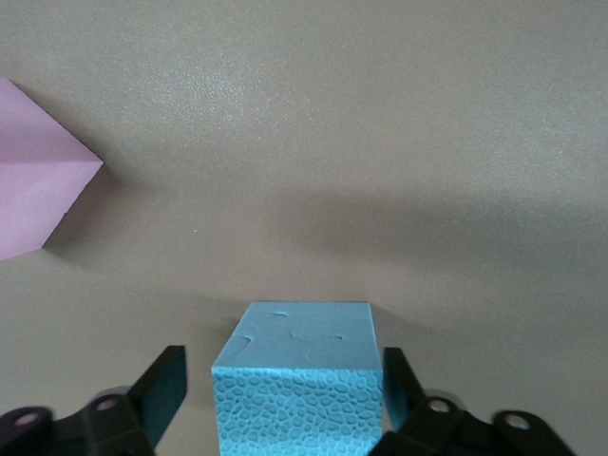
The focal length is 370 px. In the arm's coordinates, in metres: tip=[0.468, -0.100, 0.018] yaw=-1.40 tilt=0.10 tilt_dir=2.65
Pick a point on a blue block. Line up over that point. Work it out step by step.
Blue block: pixel (299, 381)
Spot straight below the gripper: (283, 371)
Offset right in the picture ≈ 0.010 m
Offset up in the picture ≈ 0.017 m (measured parallel to the ground, though from here the point appears below the landing spot)
Picture right, in the arm's axes = (cos(yaw), sin(yaw)) = (cos(-1.40), sin(-1.40)) = (0.170, -0.985)
Picture up, in the arm's axes = (-sin(yaw), cos(yaw)) = (0.985, 0.170)
Move = offset right × picture right + offset up × picture up = 0.010 × (0.170, -0.985) + 0.017 × (0.985, 0.170) = (0.018, -0.007) m
New position = tip + move = (0.468, -0.100) + (0.018, -0.007) = (0.486, -0.107) m
Length of the move = √(0.018² + (-0.007)²) = 0.019 m
Lined up before the move (within 0.02 m)? 0.019 < 0.02, so yes
